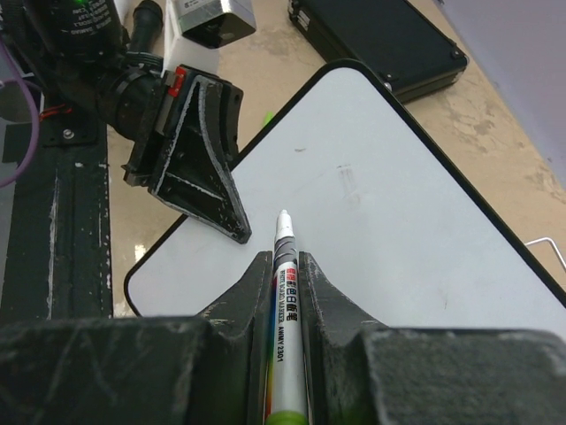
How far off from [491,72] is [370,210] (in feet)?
2.131

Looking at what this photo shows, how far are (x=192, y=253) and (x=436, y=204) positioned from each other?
0.641 ft

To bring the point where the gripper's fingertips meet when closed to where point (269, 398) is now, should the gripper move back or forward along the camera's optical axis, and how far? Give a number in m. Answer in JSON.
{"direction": "back", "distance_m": 0.063}

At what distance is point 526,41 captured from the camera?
0.626m

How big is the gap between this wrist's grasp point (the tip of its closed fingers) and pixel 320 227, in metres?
0.098

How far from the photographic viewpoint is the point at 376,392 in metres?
0.032

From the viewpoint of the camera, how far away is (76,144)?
48.0 centimetres

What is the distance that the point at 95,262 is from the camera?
416mm

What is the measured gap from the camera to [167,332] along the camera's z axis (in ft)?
0.109

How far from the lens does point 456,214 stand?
21.1cm

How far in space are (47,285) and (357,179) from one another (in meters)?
0.374

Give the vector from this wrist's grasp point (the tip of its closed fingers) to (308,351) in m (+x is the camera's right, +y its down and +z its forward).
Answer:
(0.006, 0.015, -0.065)

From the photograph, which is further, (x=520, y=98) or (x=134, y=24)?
(x=520, y=98)

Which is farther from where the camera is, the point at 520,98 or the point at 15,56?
the point at 520,98

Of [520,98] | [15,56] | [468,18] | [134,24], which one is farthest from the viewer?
[468,18]

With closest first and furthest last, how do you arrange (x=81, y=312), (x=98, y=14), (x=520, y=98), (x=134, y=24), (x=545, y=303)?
(x=545, y=303), (x=98, y=14), (x=81, y=312), (x=134, y=24), (x=520, y=98)

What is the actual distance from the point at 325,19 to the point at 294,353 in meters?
0.640

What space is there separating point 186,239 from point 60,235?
230 millimetres

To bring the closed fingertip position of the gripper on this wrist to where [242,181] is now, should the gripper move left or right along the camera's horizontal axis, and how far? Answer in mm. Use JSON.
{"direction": "left", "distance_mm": 34}

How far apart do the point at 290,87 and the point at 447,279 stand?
1.561 ft

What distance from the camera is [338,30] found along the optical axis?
59.2 cm

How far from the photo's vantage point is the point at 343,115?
0.228 meters

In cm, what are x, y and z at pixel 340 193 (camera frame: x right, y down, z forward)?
(3.4, -1.6, 23.6)

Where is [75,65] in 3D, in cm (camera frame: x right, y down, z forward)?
(-16.5, -11.7, 26.4)

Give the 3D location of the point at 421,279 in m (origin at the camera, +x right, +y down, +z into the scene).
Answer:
(0.084, 0.039, 0.221)

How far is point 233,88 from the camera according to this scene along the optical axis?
0.269 meters
